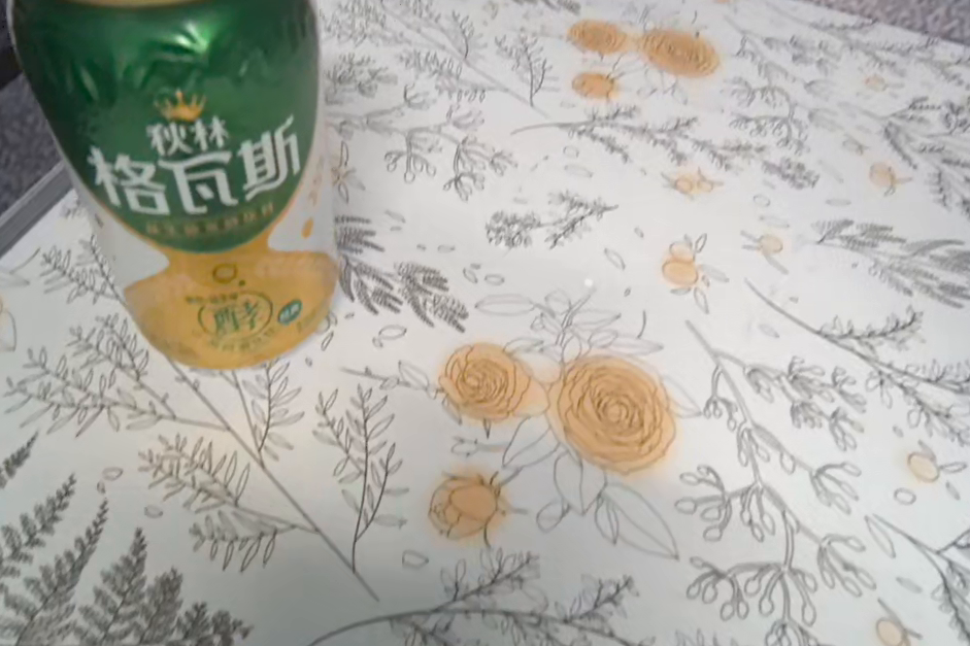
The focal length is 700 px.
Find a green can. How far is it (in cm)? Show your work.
Pixel: (186, 124)
Edge pixels: (66, 161), (320, 61)
Span in pixels = sqrt((320 - 66)**2 + (161 - 61)**2) = 273 px
Real span ~ 5.9 cm
Distance from the camera = focal length * real span / span in pixels = 700 * 5.9 / 273 = 15.1 cm
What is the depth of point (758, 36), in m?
0.356
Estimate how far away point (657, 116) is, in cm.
31.1
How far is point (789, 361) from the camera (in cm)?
23.6
